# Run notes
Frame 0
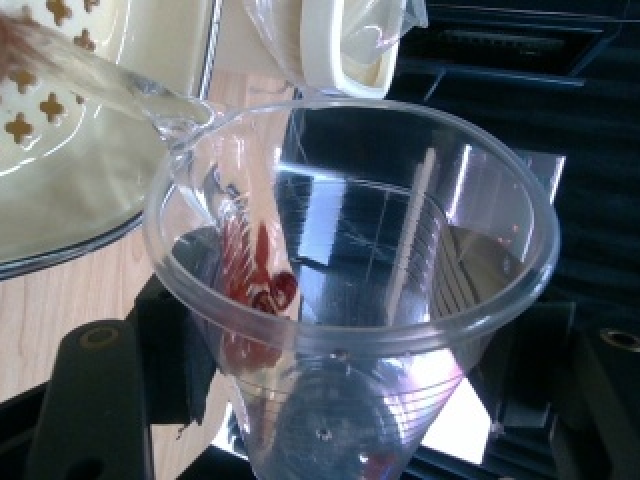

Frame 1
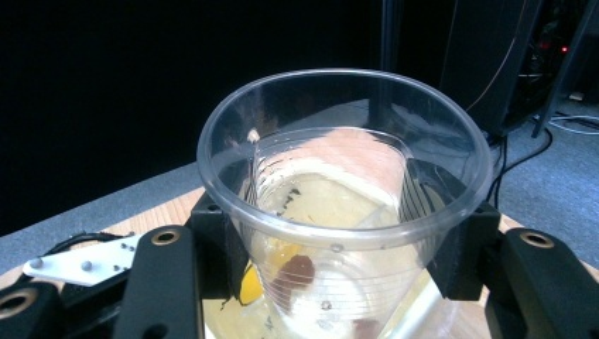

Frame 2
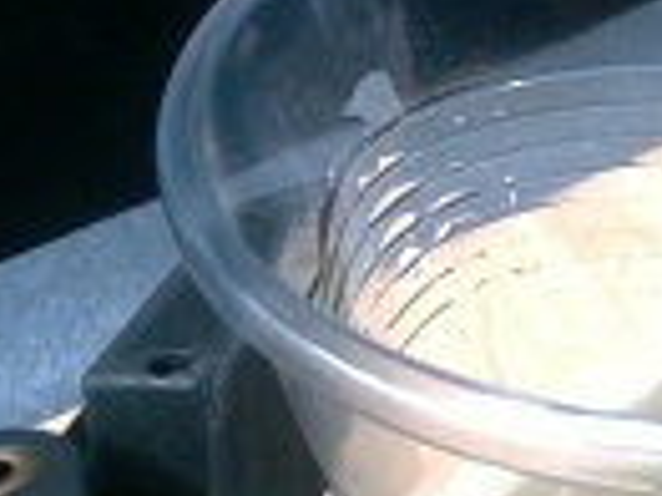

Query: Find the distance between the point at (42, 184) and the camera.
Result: 127.2 centimetres.
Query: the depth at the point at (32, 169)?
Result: 125.9 centimetres.
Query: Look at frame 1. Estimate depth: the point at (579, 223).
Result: 104.5 centimetres.
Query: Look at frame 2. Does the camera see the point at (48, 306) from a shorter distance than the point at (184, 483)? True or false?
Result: False.
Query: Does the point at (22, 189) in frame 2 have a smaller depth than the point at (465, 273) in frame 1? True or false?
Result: False.
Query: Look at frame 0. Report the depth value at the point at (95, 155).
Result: 12.5 centimetres.
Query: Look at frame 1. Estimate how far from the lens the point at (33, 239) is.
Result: 118.0 centimetres.
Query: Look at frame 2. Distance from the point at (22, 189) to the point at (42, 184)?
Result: 2.1 centimetres.
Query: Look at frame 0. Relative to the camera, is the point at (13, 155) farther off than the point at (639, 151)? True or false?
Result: False.
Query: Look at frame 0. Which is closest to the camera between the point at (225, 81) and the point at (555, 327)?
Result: The point at (555, 327).
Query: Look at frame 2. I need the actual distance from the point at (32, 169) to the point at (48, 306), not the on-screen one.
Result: 20.1 centimetres.
